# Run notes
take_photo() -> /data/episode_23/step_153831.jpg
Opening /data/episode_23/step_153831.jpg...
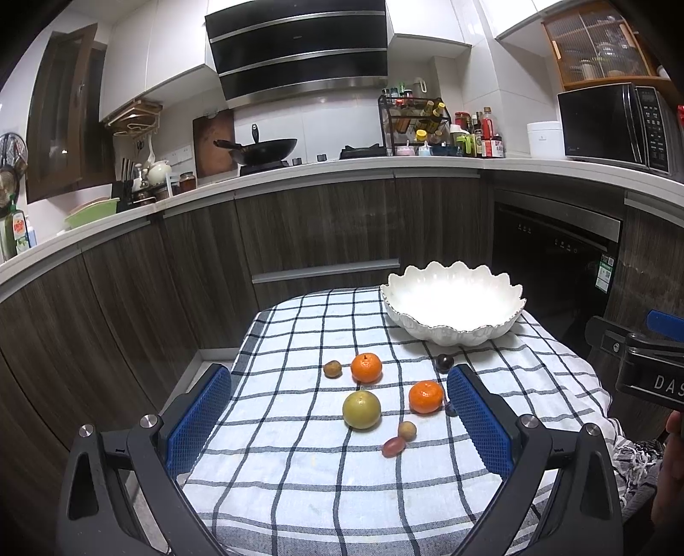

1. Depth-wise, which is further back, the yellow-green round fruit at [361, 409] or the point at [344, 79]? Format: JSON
{"value": "point at [344, 79]"}
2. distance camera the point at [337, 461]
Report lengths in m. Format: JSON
{"value_m": 0.252}
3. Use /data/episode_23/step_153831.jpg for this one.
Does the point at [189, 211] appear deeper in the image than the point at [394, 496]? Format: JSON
{"value": true}
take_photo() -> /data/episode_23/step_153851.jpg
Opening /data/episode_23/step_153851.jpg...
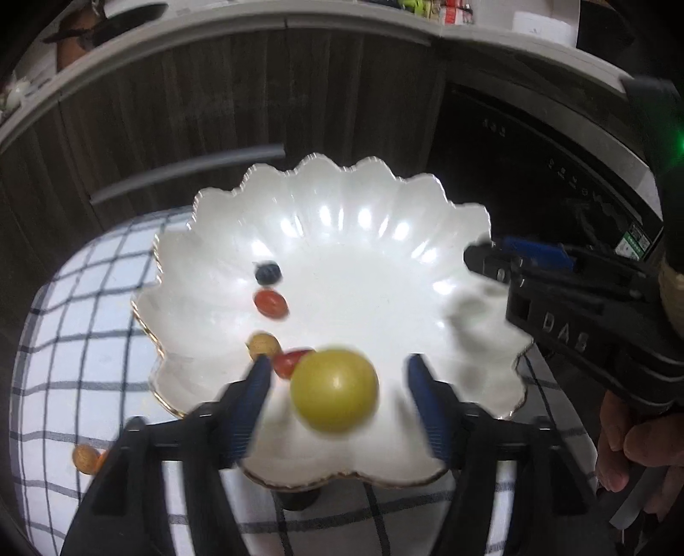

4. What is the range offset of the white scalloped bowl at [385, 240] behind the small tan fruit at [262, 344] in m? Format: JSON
{"value_m": 0.093}
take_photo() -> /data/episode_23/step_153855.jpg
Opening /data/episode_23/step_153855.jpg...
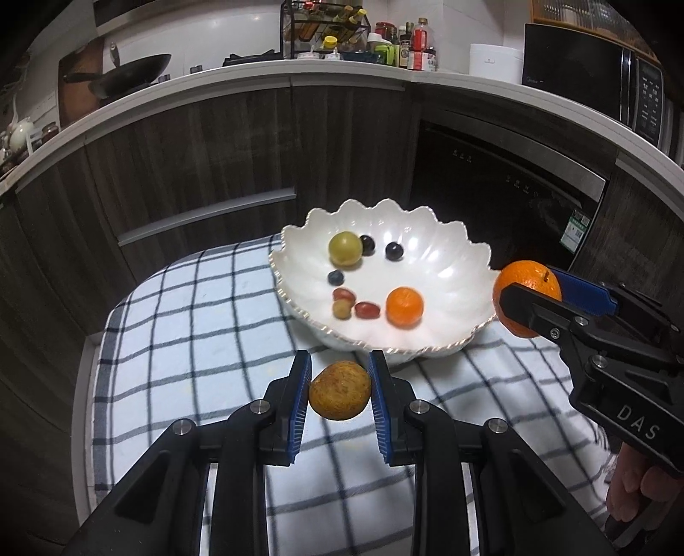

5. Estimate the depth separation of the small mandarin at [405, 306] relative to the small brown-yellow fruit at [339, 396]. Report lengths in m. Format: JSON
{"value_m": 0.184}
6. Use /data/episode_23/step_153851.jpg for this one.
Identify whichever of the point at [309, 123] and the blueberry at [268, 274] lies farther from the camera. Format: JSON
{"value": "point at [309, 123]"}
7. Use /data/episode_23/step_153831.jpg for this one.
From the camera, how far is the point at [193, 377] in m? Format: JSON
{"value_m": 1.072}
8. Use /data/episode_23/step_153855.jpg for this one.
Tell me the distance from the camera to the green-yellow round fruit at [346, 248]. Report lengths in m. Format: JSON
{"value_m": 0.351}
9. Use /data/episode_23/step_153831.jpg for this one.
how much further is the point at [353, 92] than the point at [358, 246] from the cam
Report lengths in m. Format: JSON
{"value_m": 0.178}
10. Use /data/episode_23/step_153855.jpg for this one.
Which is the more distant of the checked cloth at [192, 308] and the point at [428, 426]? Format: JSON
{"value": "checked cloth at [192, 308]"}
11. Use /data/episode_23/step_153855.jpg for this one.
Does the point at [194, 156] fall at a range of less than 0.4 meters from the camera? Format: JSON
{"value": false}
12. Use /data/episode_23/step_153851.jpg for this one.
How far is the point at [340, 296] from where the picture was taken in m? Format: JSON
{"value_m": 0.221}
